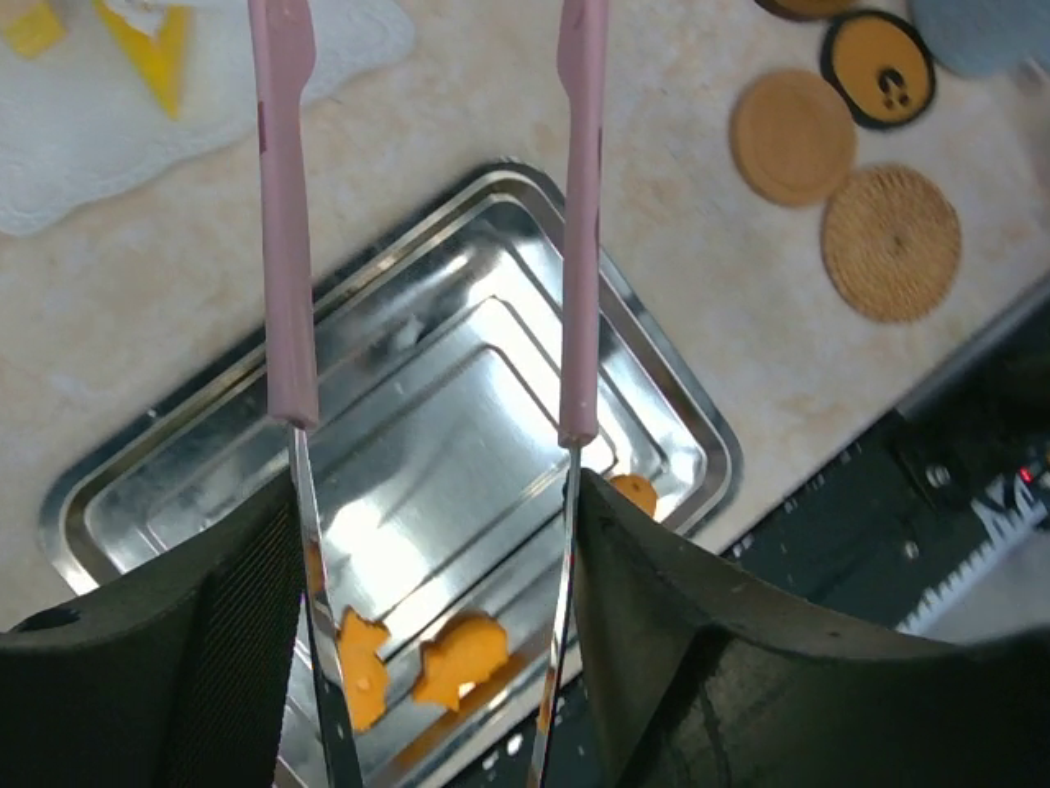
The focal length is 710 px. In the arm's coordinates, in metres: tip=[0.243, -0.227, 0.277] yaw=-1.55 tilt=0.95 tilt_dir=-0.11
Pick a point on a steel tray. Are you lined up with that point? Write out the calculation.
Steel tray: at (438, 458)
Spot straight below the gripper: (354, 459)
Error right in the image ≈ 0.049 m
Error up in the image ≈ 0.001 m
Image right, in the arm's axes = (cos(yaw), sin(yaw)) = (cos(-1.55), sin(-1.55)) = (0.021, -1.000)
Image up, in the arm's axes = (-sin(yaw), cos(yaw)) = (1.000, 0.021)
Move = error right · image right + error up · image up = 0.049 · (0.021, -1.000) + 0.001 · (1.000, 0.021) = (0.002, -0.049) m
New position = tip + move = (0.243, -0.227) + (0.002, -0.049) = (0.245, -0.276) m
Length of the move = √(0.002² + (-0.049)²) = 0.049 m
Lined up (within 0.02 m)? 0.049 ≥ 0.02, so no
